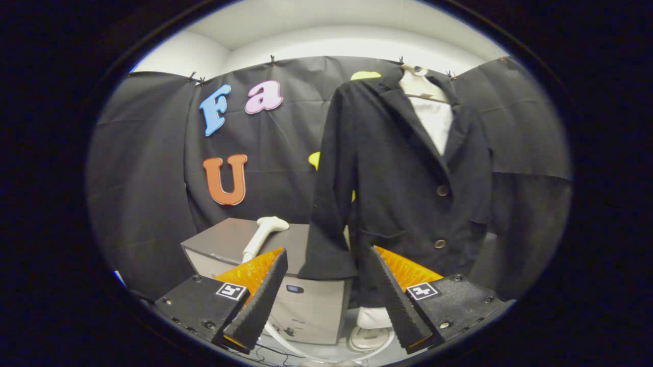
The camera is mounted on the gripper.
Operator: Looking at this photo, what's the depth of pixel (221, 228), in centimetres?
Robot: I'd say 51.3 centimetres.
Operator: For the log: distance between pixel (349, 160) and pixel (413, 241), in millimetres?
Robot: They're about 230 millimetres apart.
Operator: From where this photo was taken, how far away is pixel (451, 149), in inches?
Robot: Somewhere near 10.5 inches.
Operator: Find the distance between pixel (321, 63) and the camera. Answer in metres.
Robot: Looks like 0.660 metres.
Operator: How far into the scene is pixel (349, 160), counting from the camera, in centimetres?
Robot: Roughly 32.2 centimetres from the viewpoint.
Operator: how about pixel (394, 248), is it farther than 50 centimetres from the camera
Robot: No.
